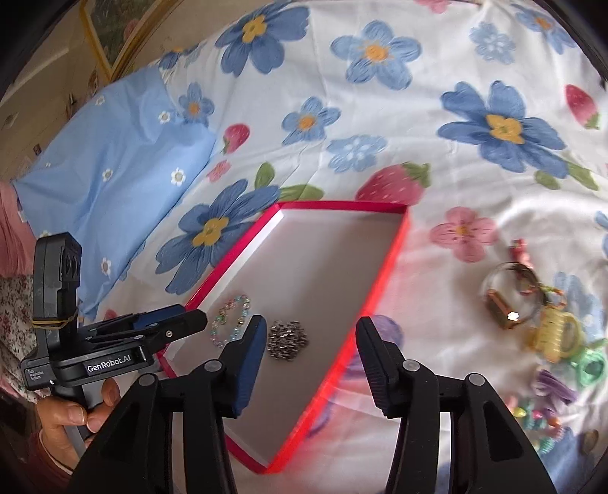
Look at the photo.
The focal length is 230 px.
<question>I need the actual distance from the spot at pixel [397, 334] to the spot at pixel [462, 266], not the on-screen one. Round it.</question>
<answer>4 inches</answer>
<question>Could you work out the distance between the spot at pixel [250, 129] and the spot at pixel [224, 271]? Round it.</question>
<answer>17 inches</answer>
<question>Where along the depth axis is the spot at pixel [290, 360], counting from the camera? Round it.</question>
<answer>8 inches</answer>
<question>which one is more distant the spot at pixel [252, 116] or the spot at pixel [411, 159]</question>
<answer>the spot at pixel [252, 116]</answer>
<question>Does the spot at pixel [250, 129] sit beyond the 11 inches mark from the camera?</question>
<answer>yes</answer>
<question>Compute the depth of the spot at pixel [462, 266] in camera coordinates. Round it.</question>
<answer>7 inches</answer>
